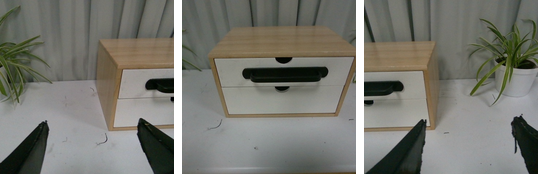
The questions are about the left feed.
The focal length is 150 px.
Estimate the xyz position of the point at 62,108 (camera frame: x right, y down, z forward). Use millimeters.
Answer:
(-85, 77, 503)

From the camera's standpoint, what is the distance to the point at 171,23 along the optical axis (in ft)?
1.82

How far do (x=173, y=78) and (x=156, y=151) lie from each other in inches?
12.47

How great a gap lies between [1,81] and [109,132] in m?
0.39

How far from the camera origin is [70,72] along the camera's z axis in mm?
654

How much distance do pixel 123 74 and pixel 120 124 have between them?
0.503ft

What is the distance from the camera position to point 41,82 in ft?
2.17

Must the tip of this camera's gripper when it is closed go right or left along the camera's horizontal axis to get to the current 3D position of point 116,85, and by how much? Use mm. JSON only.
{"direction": "right", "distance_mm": 67}

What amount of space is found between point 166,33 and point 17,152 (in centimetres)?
65.1

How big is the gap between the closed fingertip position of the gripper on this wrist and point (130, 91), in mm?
273

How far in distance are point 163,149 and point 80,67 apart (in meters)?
0.58

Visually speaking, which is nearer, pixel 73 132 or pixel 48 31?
pixel 73 132

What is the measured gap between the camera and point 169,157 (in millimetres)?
76

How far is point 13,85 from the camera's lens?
45.5 centimetres

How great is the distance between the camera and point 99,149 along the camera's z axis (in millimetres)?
367

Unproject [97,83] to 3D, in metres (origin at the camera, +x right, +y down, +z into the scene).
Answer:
(0.041, -0.014, 0.592)

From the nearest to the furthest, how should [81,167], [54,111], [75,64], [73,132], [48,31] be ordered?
[81,167] → [73,132] → [54,111] → [48,31] → [75,64]

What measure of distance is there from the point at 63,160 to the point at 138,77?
0.26 metres

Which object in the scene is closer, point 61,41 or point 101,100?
point 101,100

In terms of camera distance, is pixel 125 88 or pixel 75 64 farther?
pixel 75 64

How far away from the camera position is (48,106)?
0.51 m

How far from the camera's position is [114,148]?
0.37 meters

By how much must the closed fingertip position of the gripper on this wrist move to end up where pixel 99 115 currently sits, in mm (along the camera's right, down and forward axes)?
(40, 72, 376)

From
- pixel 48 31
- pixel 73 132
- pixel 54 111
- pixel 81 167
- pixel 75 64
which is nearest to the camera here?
pixel 81 167

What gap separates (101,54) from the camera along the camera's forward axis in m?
0.49

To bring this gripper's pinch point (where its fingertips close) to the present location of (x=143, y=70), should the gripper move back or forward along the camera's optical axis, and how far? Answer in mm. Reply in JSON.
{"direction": "forward", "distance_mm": 230}

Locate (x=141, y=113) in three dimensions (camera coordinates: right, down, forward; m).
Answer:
(0.145, 0.071, 0.395)
